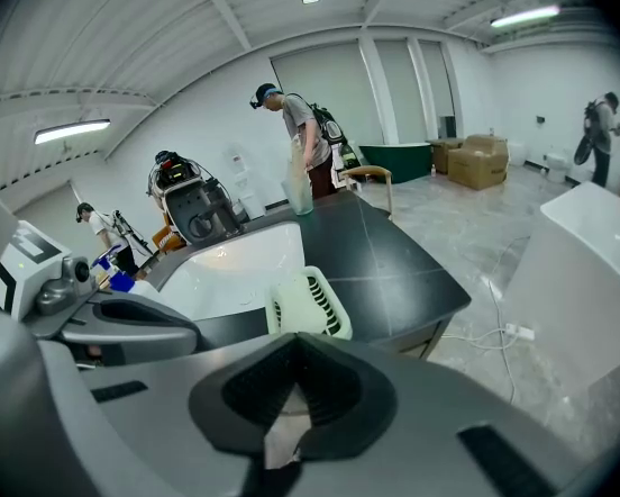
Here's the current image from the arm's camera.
[request] Find the depth of the surface at [400, 163].
[A] 1.26 meters [B] 3.75 meters [C] 2.17 meters [D] 0.73 meters
[reply] [C]
[request] The surface at [336, 205] — depth?
[A] 0.45 meters [B] 0.21 meters
[reply] [A]
[request] please estimate depth for the surface at [282, 177]
[A] 1.43 meters [B] 2.72 meters
[reply] [B]
[request] Compute the depth of the surface at [389, 155] in camera coordinates.
[A] 2.12 meters [B] 0.99 meters
[reply] [A]
[request] Estimate depth: the surface at [213, 132].
[A] 0.58 meters [B] 1.12 meters [C] 2.15 meters
[reply] [C]
